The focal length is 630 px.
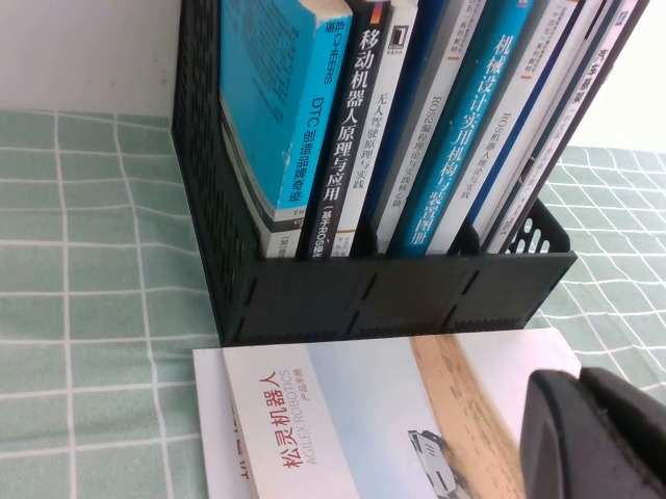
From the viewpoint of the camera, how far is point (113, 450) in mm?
365

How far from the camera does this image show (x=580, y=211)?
0.76 metres

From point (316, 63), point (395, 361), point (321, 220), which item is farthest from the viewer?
point (395, 361)

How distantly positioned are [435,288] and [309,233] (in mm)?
122

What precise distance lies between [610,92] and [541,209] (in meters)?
0.43

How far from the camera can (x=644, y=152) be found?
37.52 inches

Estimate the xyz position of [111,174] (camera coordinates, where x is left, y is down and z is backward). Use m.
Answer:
(0.192, -0.071, -0.548)

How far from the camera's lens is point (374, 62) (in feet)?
0.99

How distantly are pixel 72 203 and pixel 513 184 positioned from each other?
33.7cm

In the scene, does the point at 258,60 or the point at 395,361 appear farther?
the point at 395,361

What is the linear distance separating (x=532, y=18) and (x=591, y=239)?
0.45 m

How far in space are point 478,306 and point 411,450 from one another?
0.13m

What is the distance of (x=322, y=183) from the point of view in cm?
34.8

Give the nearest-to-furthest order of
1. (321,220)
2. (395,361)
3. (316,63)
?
(316,63) < (321,220) < (395,361)

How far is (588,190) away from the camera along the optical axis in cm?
80.4

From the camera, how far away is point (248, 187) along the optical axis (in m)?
0.39

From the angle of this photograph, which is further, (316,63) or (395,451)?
(395,451)

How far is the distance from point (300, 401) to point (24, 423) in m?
0.16

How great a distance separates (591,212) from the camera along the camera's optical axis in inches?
30.07

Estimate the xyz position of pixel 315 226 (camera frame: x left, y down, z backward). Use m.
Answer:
(0.012, -0.018, -0.372)

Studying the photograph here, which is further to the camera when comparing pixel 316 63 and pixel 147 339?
pixel 147 339

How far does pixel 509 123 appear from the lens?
0.38m

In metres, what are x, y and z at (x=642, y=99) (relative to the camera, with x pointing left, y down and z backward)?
(-0.421, -0.216, -0.878)
